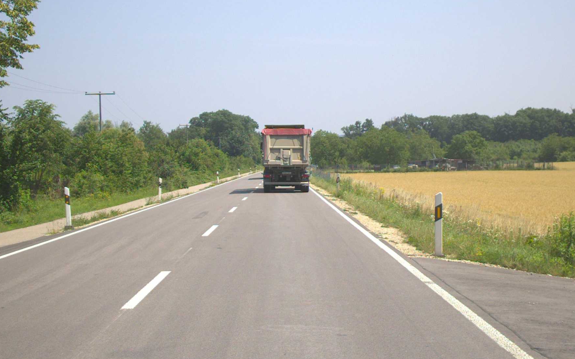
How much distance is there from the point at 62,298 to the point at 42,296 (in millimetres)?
390

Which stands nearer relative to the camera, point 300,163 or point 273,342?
point 273,342

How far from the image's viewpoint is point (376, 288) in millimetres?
13615

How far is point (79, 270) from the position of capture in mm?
16532

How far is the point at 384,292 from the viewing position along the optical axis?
1323cm

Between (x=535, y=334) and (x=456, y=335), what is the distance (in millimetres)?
698

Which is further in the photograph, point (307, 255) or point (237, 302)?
point (307, 255)

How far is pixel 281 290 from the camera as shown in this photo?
13.3m

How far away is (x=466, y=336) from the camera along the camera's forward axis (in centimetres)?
996

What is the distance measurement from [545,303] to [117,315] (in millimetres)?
4748

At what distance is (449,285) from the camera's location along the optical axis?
45.8 feet

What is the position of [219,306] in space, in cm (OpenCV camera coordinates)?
(-71, 132, 1171)

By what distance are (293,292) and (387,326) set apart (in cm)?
276

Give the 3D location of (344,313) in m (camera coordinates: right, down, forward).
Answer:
(0.58, 1.34, 11.28)

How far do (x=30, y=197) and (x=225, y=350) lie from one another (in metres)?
32.8

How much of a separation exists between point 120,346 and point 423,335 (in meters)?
2.66

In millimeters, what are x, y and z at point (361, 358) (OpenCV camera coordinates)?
(582, 1392, 8774)

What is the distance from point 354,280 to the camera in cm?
1442

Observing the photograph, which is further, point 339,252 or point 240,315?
point 339,252

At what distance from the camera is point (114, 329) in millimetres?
10273

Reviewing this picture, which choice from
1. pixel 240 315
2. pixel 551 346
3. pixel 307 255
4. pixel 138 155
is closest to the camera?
pixel 551 346

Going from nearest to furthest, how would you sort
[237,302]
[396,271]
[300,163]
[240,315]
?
1. [240,315]
2. [237,302]
3. [396,271]
4. [300,163]

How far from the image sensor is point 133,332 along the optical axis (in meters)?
10.0
